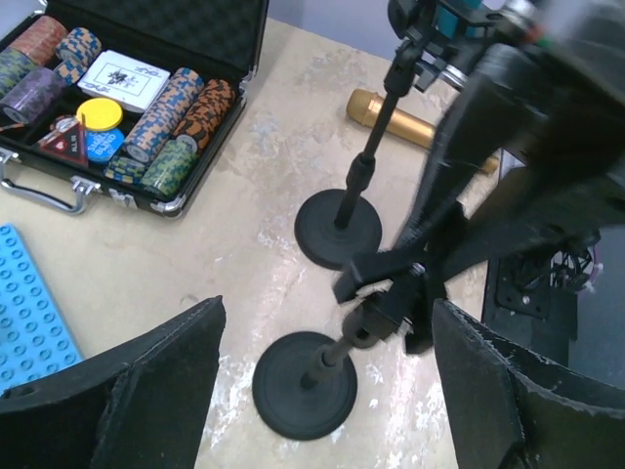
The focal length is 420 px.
What depth would a depth sensor at the camera report for the point at (64, 122)? Round it.
21 inches
Based on this photo, what's the distance between the point at (574, 296) and the point at (624, 137)? Round it.
20 inches
depth of the point at (574, 296)
Round it.
20 inches
need distance the point at (64, 122) to the point at (177, 178)
Round it.
6 inches
Estimate the camera's range to the point at (624, 137). Round it.
4 inches
Distance to the point at (297, 131) exceeds distance to the point at (177, 178) by how much? Round it.
4 inches
At what distance from the camera does the point at (338, 78) appear? Round it.
26 inches
